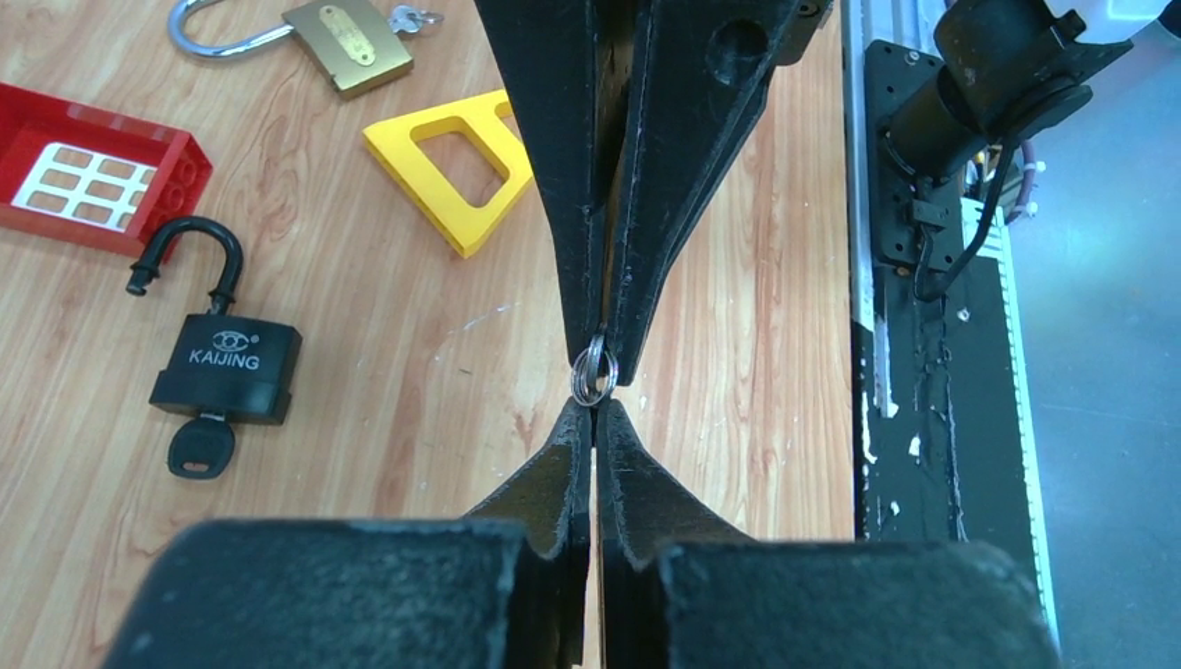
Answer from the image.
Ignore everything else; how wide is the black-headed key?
1.1 inches
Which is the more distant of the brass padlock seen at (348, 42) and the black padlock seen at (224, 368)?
the brass padlock
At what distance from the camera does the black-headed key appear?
11.0 inches
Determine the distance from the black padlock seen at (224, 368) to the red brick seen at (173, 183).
4.2 inches
